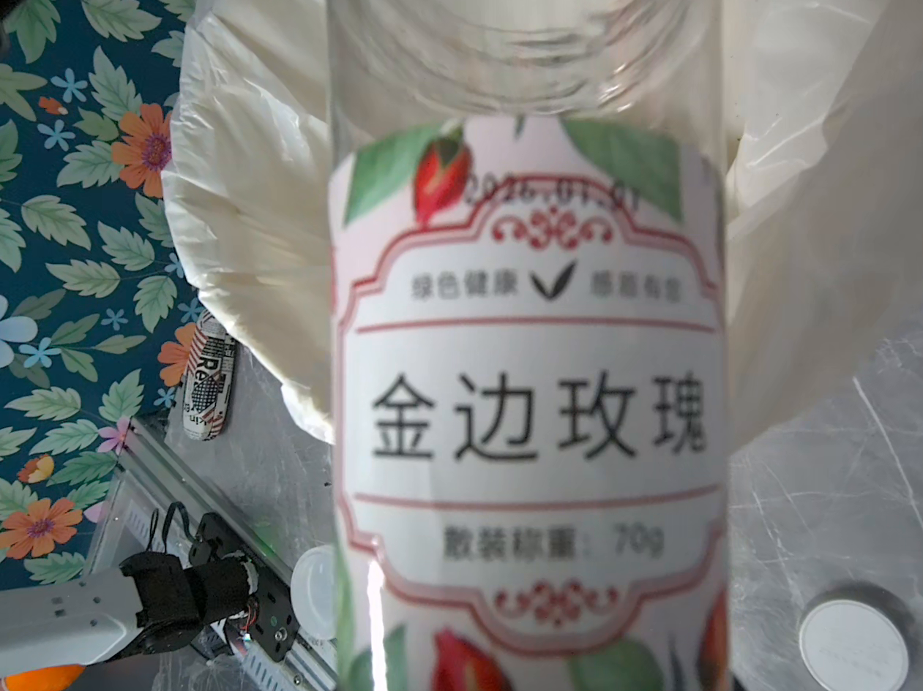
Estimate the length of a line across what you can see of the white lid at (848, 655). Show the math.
Real span ≈ 6.4 cm
Edges: (820, 684), (887, 617)
Span in pixels = √((887 − 820)² + (684 − 617)²) = 95 px
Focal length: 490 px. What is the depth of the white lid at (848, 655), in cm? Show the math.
Depth = focal length × real span ÷ span in pixels = 490 × 6.4 ÷ 95 = 33.0 cm
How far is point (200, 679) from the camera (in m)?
0.625
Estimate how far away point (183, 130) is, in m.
0.195
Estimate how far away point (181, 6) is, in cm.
57.7
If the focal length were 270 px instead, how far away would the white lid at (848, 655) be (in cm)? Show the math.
Depth = focal length × real span ÷ span in pixels = 270 × 6.4 ÷ 95 = 18.2 cm
